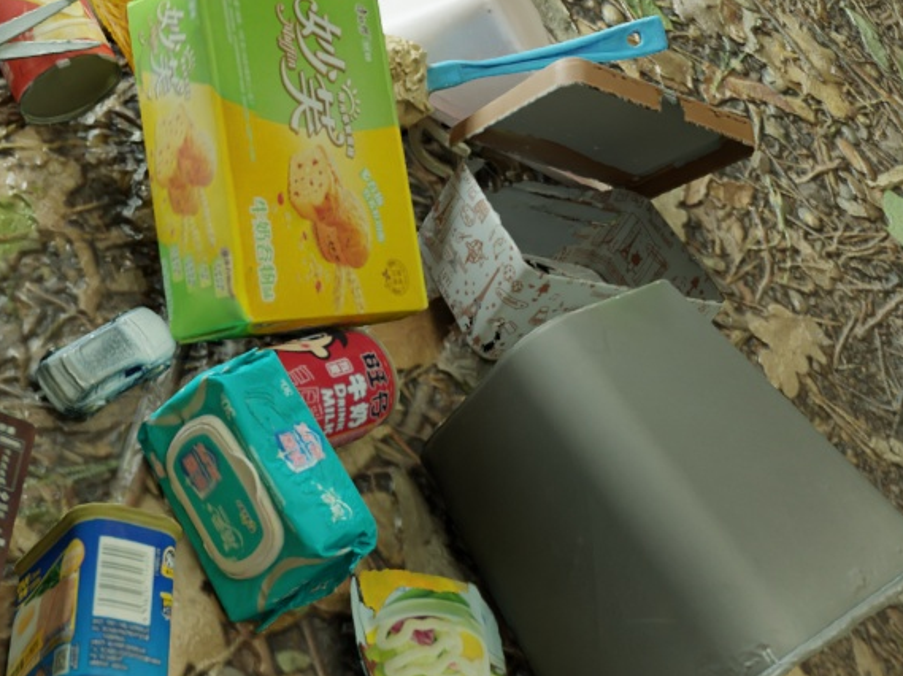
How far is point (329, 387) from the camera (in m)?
0.811
